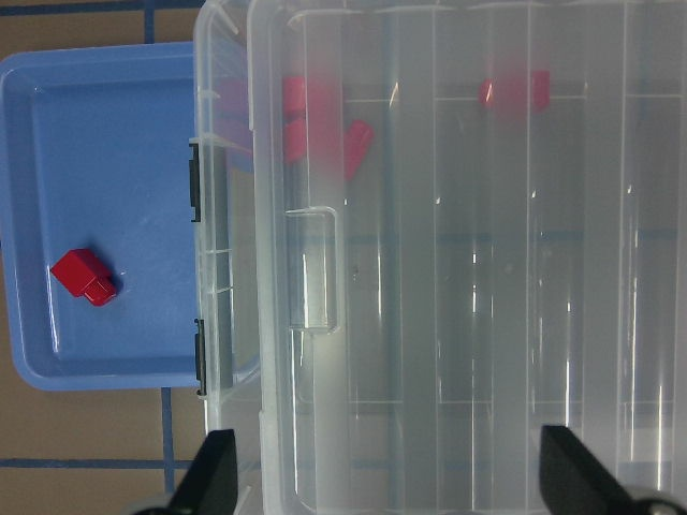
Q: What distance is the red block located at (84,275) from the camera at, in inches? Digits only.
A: 18.8
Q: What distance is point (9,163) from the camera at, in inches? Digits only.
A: 18.6
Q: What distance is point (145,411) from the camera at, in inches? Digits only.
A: 20.4
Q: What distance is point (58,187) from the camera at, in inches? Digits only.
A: 19.8
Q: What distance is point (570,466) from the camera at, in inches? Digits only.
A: 4.9
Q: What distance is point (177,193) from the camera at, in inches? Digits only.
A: 19.6
